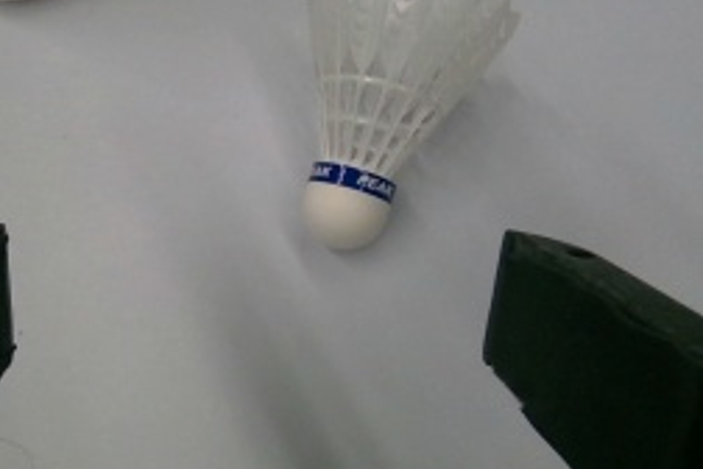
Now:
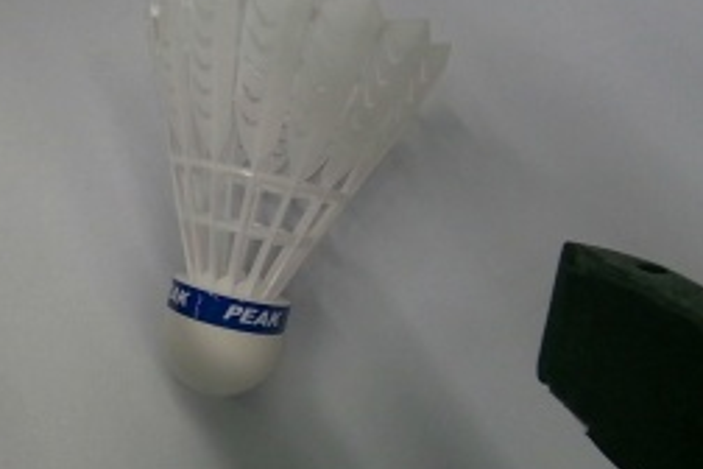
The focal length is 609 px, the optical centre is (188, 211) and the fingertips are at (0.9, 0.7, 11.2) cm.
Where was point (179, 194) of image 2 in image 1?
[327, 103]
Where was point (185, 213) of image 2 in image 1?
[331, 116]
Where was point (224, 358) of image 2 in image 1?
[353, 214]
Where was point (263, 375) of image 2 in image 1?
[375, 235]
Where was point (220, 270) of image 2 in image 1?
[354, 153]
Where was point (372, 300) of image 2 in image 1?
[449, 202]
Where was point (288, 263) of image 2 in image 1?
[401, 152]
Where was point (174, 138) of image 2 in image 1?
[329, 62]
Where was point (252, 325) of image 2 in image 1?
[375, 190]
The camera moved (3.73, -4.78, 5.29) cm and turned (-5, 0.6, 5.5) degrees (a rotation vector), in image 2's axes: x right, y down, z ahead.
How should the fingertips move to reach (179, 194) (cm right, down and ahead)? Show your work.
Match in image 1: (327, 103)
Lens distortion: small
With the camera's turn undone = (327, 103) rotated by (5, -0.6, -5.5) degrees = (309, 35)
Parallax in y = 35 - 194 = -159 px
Pixels from centre = 35 - 211 = -176 px
Depth = (focal length * move down - pixels from centre * move ahead) / parallax = (609 * (-4.78) - (-176) * 5.29) / (-159) = (-2911.02 - (-931.04)) / (-159) = -1979.98 / (-159) = 12.5 cm
Right of the camera = (x - centre x) * depth / focal length = (179 - 188) * 12.5 / 609 = -0.2 cm
Down from the camera = (y - centre y) * depth / focal length = (194 - 211) * 12.5 / 609 = -0.3 cm
From the fingertips = (right, down, depth) - fingertips = (-0.2, -0.3, 12.5) - (0.9, 0.7, 11.2) = (-1.1, -1.0, 1.3) cm
If I closed now, would that point be between the fingertips? no
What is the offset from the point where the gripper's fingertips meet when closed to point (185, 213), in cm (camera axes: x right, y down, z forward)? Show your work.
Match in image 1: (331, 116)
Lens distortion: small
With the camera's turn undone = (331, 116) rotated by (5, -0.6, -5.5) degrees = (314, 48)
Parallax in y = 48 - 213 = -165 px
Pixels from centre = 48 - 211 = -163 px
Depth = (focal length * move down - pixels from centre * move ahead) / parallax = (609 * (-4.78) - (-163) * 5.29) / (-165) = (-2911.02 - (-862.27)) / (-165) = -2048.75 / (-165) = 12.4 cm
Right of the camera = (x - centre x) * depth / focal length = (185 - 188) * 12.4 / 609 = -0.1 cm
Down from the camera = (y - centre y) * depth / focal length = (213 - 211) * 12.4 / 609 = 0.0 cm
From the fingertips = (right, down, depth) - fingertips = (-0.1, 0.0, 12.4) - (0.9, 0.7, 11.2) = (-1.0, -0.7, 1.2) cm
If I closed now, would that point be between the fingertips? maybe
